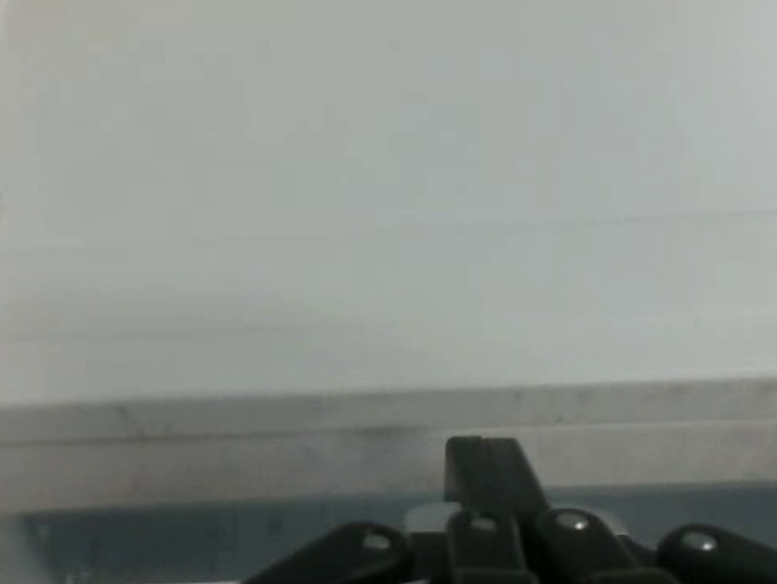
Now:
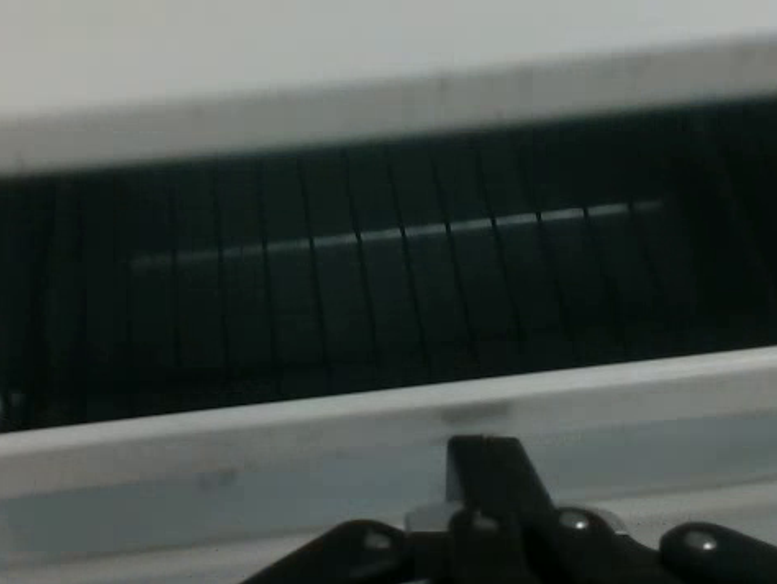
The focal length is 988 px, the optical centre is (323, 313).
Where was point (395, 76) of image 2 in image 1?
[478, 387]
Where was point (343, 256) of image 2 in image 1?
hidden
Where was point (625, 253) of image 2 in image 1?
hidden
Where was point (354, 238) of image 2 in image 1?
hidden
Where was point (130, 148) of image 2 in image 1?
[257, 426]
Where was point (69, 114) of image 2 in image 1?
[214, 399]
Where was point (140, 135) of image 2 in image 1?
[267, 417]
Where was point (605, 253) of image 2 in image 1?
hidden
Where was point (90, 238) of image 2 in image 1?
hidden
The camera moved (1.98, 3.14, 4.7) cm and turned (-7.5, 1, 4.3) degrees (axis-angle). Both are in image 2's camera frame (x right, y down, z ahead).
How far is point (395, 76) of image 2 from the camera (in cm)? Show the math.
Same point in image 1: (478, 387)
Lens distortion: small
Without the rotation = (478, 387) rotated by (7.5, -1, -4.3) degrees = (461, 246)
Disparity in y = 246 - 76 = 170 px
Pixels from centre = 246 - 313 = -67 px
Depth = (focal length * move down - pixels from centre * move ahead) / disparity = (988 * 3.14 - (-67) * 4.7) / 170 = (3102.32 - (-314.9)) / 170 = 3417.22 / 170 = 20.1 cm
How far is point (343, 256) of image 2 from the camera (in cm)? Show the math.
Same point in image 1: hidden, so can't triangulate
Estimated depth ≈ 51.9 cm
